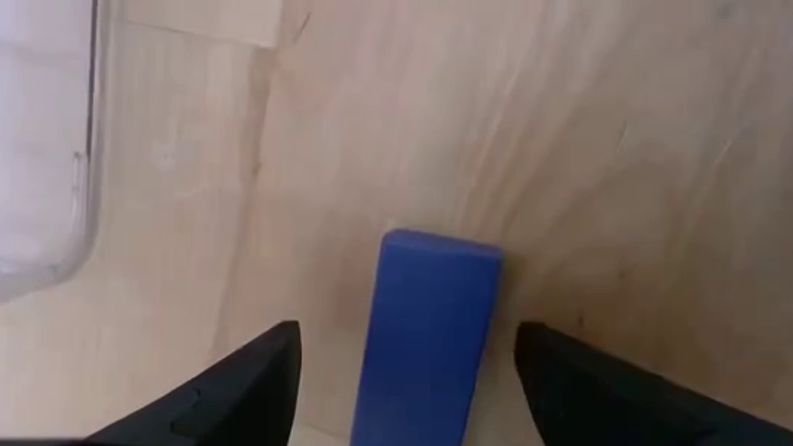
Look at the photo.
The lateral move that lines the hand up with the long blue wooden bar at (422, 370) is 0.002m to the right.
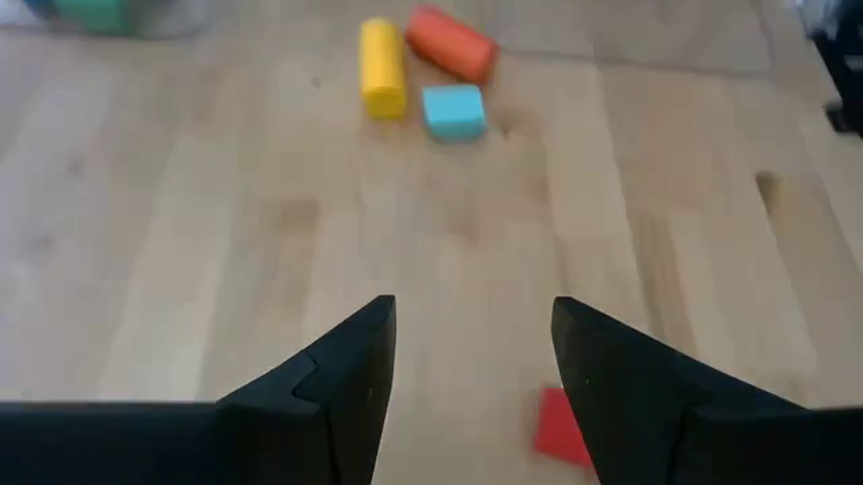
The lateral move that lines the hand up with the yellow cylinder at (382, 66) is 0.044m to the left.
